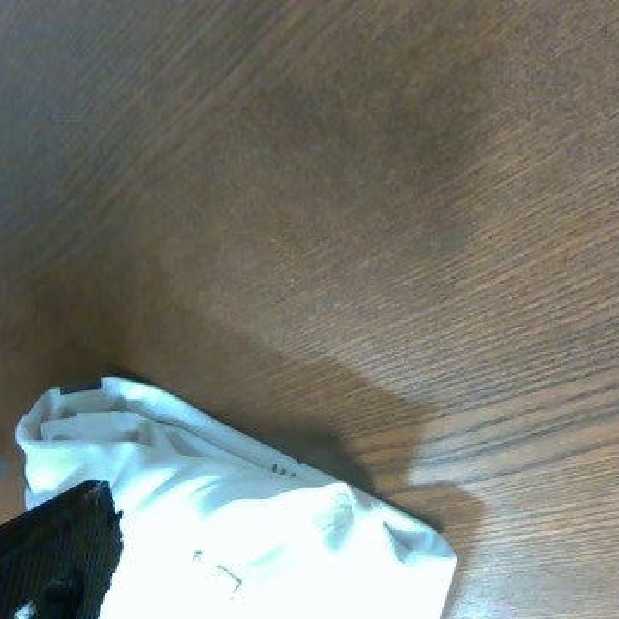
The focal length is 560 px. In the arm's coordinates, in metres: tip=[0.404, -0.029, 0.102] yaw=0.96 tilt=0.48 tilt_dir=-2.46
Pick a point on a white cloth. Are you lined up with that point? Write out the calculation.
White cloth: at (258, 540)
Going straight down, the gripper lands at: (525, 324)
Offset right in the image: about -0.086 m
Offset up in the image: about -0.091 m
Image right, in the arm's axes = (cos(yaw), sin(yaw)) = (cos(0.96), sin(0.96)) = (0.574, 0.819)
Image up, in the arm's axes = (-sin(yaw), cos(yaw)) = (-0.819, 0.574)
Move = offset right * image right + offset up * image up = -0.086 * (0.574, 0.819) + (-0.091) * (-0.819, 0.574) = (0.025, -0.123) m
Target = tip + move = (0.404, -0.029) + (0.025, -0.123) = (0.429, -0.152) m
Length of the move = sqrt(0.025^2 + (-0.123)^2) = 0.126 m
Lined up (within 0.02 m)? 0.126 >= 0.02, so no
